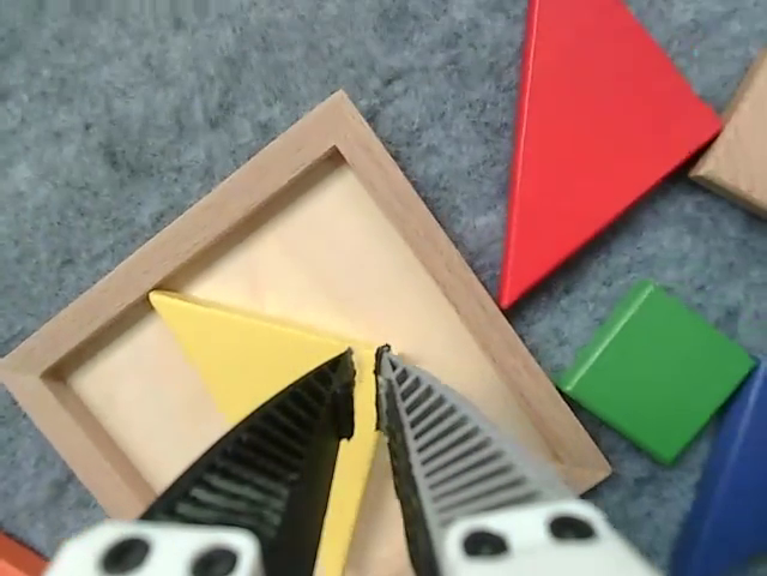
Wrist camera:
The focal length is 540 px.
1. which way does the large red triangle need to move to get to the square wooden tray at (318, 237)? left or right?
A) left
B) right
A
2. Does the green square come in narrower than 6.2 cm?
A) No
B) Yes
B
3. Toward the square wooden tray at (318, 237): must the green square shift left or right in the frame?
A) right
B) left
B
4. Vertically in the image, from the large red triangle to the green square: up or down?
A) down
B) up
A
